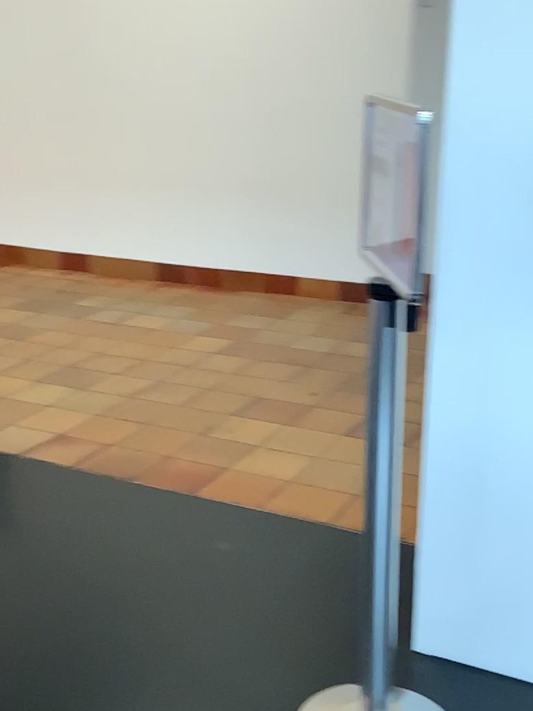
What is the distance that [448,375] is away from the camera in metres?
2.53

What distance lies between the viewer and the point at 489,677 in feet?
8.76

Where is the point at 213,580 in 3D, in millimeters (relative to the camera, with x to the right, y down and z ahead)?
(-152, 645, 3092)

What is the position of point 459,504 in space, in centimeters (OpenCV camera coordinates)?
(46, 35, 260)

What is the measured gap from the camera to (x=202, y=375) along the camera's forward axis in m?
4.89

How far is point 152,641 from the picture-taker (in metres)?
2.78

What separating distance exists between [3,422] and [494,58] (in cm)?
266

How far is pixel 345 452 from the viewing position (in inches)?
159

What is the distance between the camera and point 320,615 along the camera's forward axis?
116 inches

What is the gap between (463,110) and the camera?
235cm

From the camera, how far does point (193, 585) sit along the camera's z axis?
3.06 metres

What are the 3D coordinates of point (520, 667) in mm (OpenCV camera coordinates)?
(609, 752, 2635)

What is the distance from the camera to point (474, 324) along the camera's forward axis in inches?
97.0
